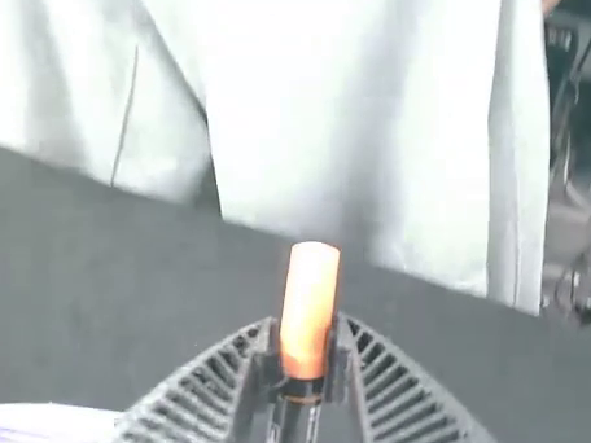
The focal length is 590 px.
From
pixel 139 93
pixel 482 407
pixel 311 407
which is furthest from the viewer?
pixel 139 93

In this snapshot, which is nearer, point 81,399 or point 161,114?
point 81,399

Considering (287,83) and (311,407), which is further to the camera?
(287,83)

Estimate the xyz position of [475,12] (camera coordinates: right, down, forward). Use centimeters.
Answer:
(14.0, -16.3, 45.6)

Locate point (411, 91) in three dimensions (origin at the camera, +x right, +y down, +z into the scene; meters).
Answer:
(0.099, -0.111, 0.500)

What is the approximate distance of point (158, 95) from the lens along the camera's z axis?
1.959 ft

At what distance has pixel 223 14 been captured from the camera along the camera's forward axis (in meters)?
0.521

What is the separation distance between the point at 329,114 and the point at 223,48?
0.111 meters

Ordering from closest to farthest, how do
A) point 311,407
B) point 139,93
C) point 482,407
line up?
1. point 311,407
2. point 482,407
3. point 139,93

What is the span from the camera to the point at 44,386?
44.0cm

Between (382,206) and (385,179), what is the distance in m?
0.031

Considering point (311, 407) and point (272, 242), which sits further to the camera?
point (272, 242)

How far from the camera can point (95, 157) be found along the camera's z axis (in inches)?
24.41

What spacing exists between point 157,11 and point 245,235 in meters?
0.217

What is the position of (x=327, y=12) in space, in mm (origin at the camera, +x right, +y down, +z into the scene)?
(27, -175, 497)

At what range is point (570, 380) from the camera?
0.406m

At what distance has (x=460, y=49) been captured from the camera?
47.2cm

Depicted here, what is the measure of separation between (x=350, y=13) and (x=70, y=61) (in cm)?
28.7

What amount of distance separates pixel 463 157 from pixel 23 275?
1.270 ft

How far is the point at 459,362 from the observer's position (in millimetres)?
423

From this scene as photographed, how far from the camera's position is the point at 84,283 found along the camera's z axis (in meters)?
0.502

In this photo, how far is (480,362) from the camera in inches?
16.59

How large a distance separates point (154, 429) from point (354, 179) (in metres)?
0.486
